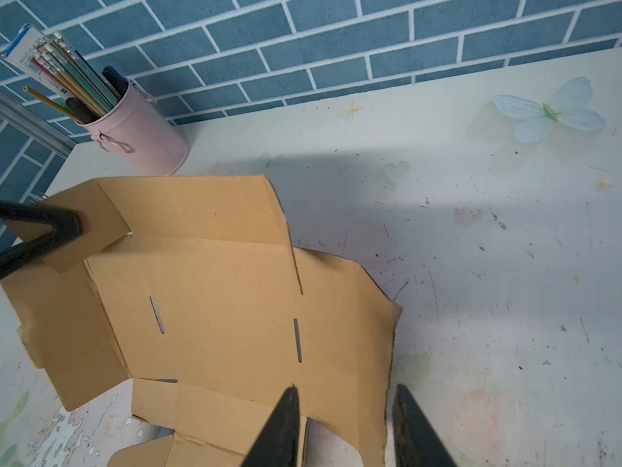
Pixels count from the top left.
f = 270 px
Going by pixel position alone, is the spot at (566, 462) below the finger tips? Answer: yes
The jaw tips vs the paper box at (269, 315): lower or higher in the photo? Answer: lower
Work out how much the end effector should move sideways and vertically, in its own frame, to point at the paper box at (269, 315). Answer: left 5.2 centimetres, down 4.8 centimetres
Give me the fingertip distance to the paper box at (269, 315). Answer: 12.1 centimetres
